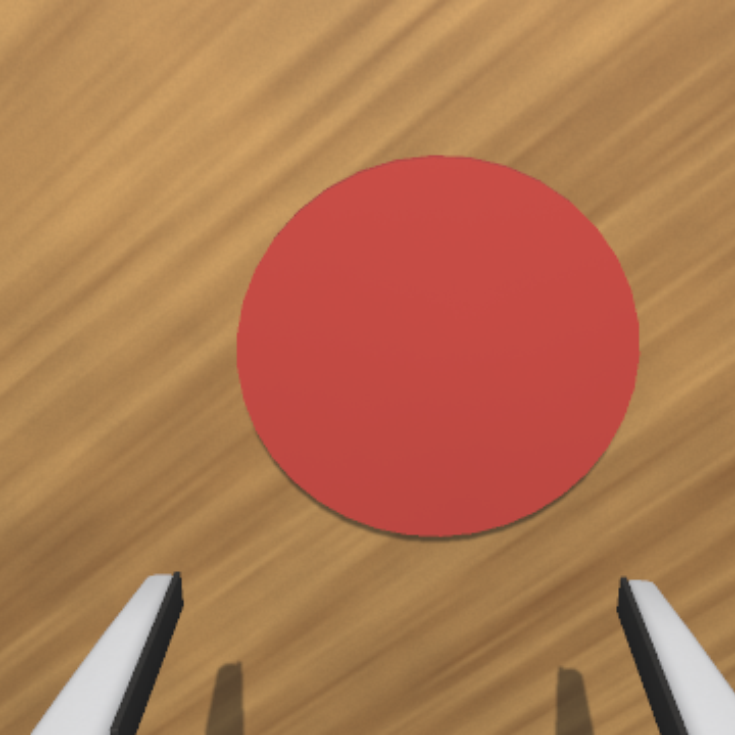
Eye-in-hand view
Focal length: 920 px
Q: Along the direction of approach, how far does the coaster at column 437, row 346 lie ahead of the tips in mm? Answer in JSON.
A: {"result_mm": 61}
Q: Should the TCP slide left or right to align with the point at column 123, row 415? Answer in JSON.
A: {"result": "left"}
Q: How far forward until the jaws are level with the point at column 123, row 415 in mm? Answer in JSON.
A: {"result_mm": 65}
Q: Check whether the end effector's approach axis comes within 15 millimeters of the coaster. Answer in JSON.
A: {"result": false}
